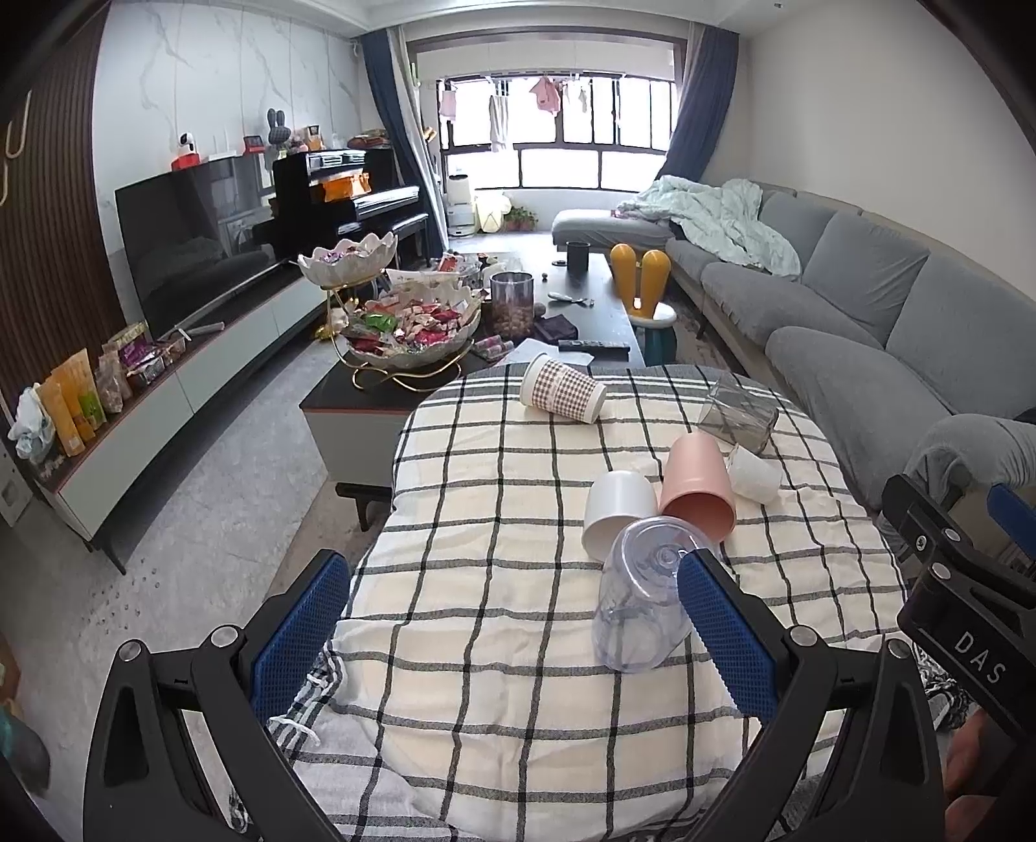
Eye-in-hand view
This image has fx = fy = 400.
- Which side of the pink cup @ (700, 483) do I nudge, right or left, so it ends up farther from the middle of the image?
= left
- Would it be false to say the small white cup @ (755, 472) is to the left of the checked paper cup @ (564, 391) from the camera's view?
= yes
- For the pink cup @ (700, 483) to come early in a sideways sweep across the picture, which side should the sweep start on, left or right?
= right
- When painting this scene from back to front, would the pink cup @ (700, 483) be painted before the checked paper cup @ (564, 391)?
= no
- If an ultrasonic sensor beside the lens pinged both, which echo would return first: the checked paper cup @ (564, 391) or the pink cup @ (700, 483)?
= the pink cup
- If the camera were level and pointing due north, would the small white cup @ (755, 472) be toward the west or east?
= east
